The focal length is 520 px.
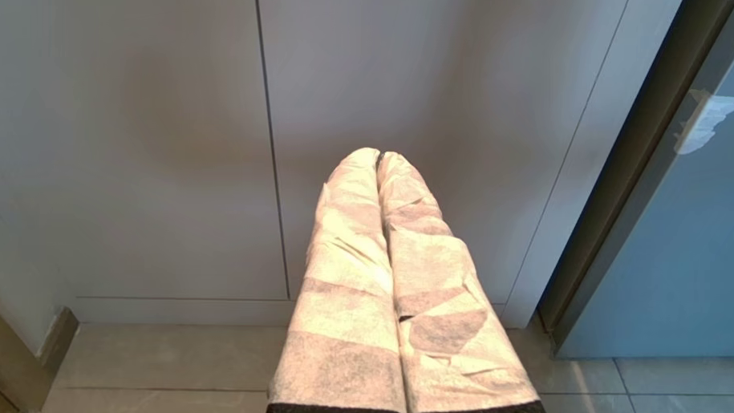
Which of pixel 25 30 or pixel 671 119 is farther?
pixel 671 119

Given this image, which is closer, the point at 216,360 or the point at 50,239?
the point at 50,239

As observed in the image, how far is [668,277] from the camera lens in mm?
950

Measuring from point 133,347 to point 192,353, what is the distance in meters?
0.127

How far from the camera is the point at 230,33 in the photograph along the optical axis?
64.9cm

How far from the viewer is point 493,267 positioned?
1.042 m

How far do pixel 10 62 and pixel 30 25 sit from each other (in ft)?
0.224

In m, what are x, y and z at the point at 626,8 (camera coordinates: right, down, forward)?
(0.313, -0.243, 0.673)

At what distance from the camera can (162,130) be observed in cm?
74.9

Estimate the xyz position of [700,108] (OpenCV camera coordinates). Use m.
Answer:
(0.413, -0.123, 0.696)

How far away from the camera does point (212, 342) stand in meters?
1.122

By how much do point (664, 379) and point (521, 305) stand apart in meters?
0.326

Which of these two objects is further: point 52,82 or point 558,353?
point 558,353

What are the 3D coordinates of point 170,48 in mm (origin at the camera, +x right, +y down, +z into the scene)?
(-251, -201, 656)

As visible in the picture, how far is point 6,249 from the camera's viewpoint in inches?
34.13

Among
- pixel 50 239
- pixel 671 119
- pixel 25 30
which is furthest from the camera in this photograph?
pixel 50 239

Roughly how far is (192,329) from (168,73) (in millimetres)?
647

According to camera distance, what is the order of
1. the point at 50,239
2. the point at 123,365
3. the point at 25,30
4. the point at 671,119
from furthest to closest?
the point at 123,365
the point at 50,239
the point at 671,119
the point at 25,30

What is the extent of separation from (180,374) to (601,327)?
0.833 metres

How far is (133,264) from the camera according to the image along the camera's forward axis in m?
0.974

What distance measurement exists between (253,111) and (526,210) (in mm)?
488

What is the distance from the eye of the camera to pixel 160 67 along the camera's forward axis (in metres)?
0.677

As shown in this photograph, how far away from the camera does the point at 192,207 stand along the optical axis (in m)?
0.872
